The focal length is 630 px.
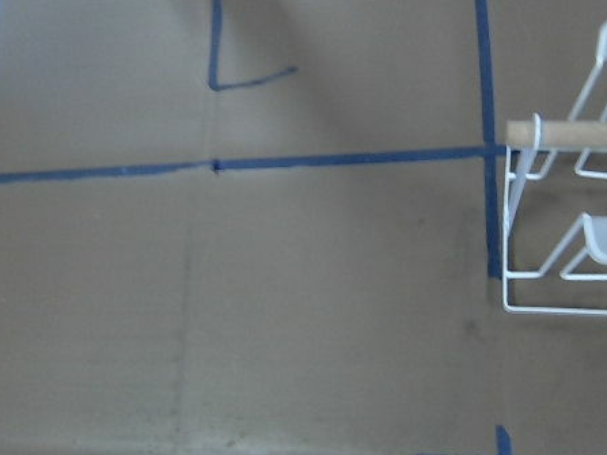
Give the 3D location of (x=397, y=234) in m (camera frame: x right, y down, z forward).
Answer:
(0.075, 0.005, 0.505)

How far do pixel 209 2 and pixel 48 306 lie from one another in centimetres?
31.6

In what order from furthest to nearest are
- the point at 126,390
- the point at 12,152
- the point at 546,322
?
the point at 12,152 > the point at 126,390 > the point at 546,322

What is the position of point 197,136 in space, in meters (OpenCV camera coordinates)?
(-0.094, -0.081, 0.573)

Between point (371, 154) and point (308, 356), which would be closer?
point (308, 356)

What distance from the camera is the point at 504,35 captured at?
0.529 metres

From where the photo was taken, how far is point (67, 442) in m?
0.524

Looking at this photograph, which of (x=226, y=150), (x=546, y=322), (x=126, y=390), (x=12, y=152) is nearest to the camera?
(x=546, y=322)

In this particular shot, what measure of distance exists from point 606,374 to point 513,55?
26.6 cm

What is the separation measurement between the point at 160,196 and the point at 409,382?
268mm

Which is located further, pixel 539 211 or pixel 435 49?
pixel 435 49

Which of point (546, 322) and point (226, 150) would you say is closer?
point (546, 322)

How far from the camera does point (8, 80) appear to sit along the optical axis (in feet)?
2.104

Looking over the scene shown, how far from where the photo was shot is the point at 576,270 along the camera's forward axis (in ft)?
1.519

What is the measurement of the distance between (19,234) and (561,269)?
0.470 metres

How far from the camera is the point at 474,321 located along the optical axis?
47.2 cm

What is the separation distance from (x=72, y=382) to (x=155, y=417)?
0.082 metres

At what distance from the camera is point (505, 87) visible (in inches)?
20.35

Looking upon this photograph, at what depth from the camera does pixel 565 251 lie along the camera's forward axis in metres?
0.469

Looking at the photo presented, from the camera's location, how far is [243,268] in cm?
52.9

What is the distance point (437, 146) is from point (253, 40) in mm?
200

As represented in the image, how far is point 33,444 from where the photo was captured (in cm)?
53.0

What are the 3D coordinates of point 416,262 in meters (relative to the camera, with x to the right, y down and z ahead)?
(0.089, 0.028, 0.495)
